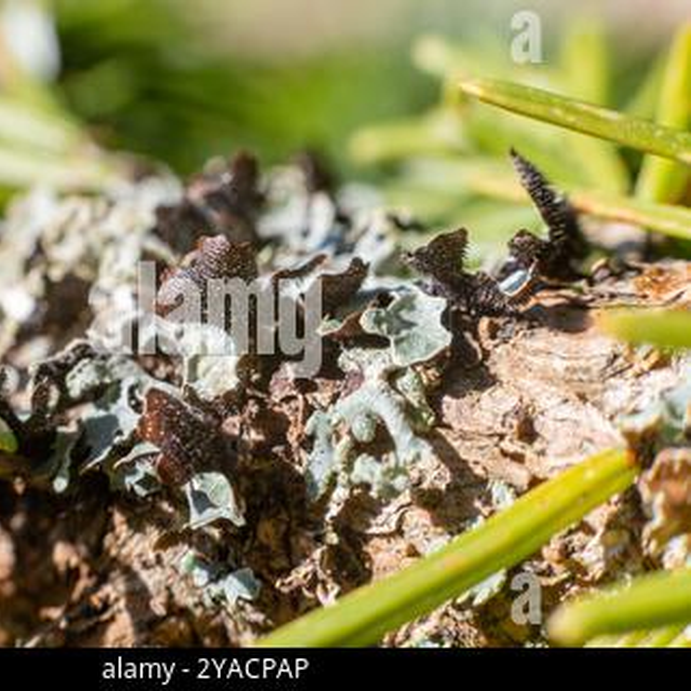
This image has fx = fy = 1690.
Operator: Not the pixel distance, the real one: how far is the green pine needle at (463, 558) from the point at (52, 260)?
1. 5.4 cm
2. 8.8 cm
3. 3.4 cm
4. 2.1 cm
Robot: 3.
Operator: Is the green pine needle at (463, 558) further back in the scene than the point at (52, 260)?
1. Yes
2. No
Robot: 2.
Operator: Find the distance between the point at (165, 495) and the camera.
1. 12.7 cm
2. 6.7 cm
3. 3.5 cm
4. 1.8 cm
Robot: 2.
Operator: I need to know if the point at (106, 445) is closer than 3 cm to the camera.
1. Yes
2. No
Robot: 2.
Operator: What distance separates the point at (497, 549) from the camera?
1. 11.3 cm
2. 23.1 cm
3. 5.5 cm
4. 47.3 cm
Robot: 3.
